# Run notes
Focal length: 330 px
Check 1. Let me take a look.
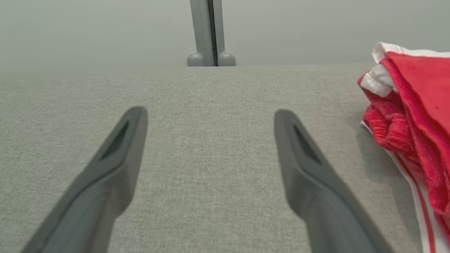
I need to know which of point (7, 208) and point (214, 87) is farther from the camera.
point (214, 87)
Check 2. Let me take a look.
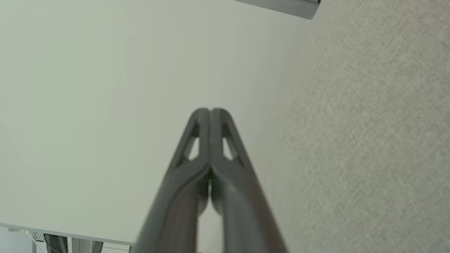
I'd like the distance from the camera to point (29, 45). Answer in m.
about 0.694 metres
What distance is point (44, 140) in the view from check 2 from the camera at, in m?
about 0.891 metres
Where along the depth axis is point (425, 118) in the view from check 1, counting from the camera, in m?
about 0.205 metres
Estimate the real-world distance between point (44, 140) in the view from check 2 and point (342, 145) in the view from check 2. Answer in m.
about 0.876 metres
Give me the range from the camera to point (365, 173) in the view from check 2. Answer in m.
about 0.221 metres
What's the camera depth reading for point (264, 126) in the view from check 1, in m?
about 0.305 metres
